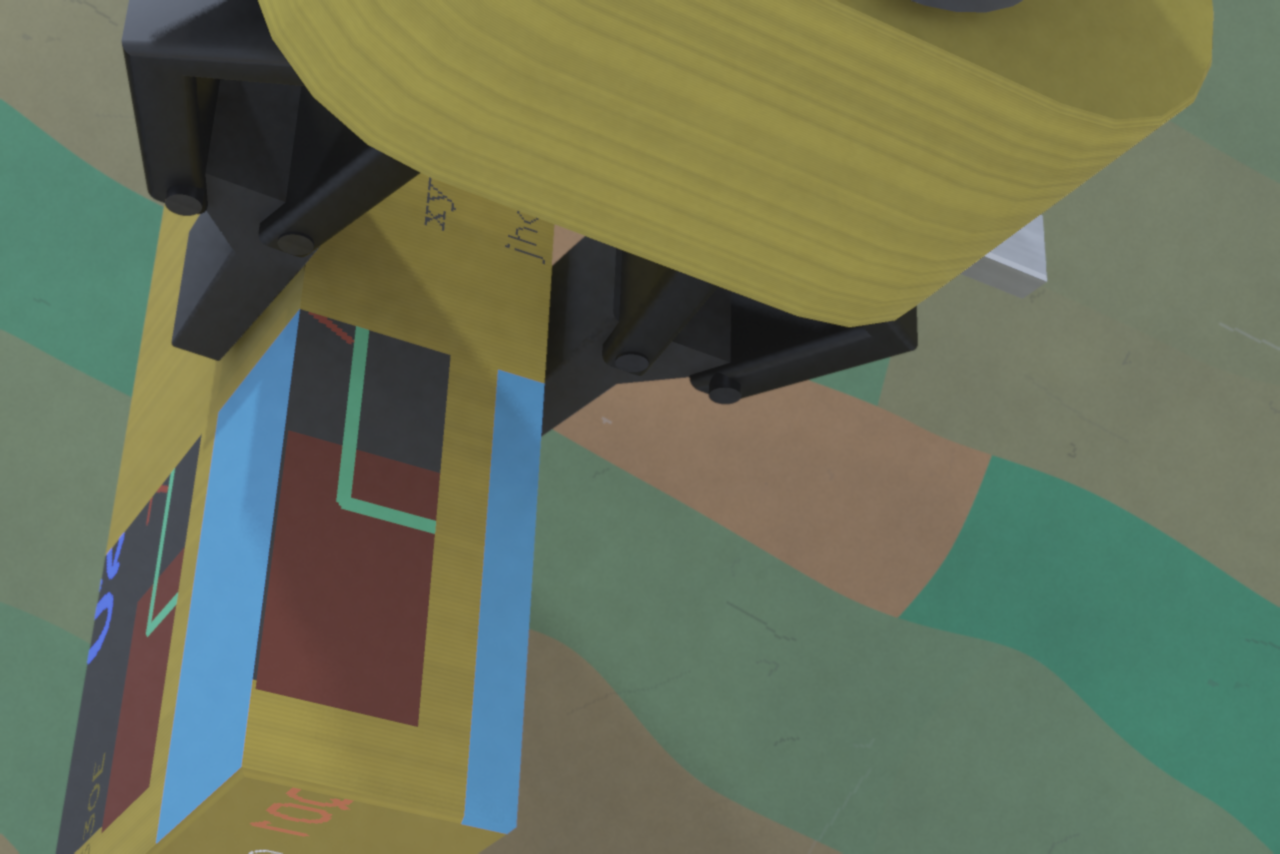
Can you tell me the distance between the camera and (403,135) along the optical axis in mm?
248

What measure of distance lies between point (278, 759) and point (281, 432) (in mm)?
43

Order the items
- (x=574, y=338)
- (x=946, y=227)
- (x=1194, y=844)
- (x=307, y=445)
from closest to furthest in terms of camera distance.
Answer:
(x=946, y=227)
(x=307, y=445)
(x=574, y=338)
(x=1194, y=844)

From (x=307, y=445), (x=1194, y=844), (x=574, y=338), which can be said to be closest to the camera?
(x=307, y=445)

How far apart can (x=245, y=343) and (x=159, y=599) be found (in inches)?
1.49

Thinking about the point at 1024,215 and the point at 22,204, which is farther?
the point at 22,204

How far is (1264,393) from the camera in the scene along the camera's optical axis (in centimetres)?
46.5

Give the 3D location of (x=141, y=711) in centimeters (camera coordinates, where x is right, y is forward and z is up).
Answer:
(-6.8, 31.2, -3.9)

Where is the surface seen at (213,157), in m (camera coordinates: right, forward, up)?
(-0.052, 0.283, 0.033)

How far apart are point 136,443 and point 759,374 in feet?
0.350

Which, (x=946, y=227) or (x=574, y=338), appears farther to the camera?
(x=574, y=338)

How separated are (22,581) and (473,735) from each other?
0.202 m

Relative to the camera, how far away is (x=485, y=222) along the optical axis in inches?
12.48

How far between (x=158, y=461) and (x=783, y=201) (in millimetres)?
129

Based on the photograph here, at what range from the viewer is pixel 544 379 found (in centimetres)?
31.0

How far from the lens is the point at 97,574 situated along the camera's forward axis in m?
0.456

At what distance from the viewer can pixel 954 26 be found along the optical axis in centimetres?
23.5

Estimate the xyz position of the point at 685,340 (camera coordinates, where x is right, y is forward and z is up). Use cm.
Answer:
(0.6, 31.3, 1.2)

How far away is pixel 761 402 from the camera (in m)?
0.464

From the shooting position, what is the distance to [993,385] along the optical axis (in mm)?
465

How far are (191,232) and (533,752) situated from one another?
0.159m

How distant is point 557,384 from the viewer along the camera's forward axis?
12.68 inches

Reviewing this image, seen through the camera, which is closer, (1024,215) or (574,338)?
(1024,215)
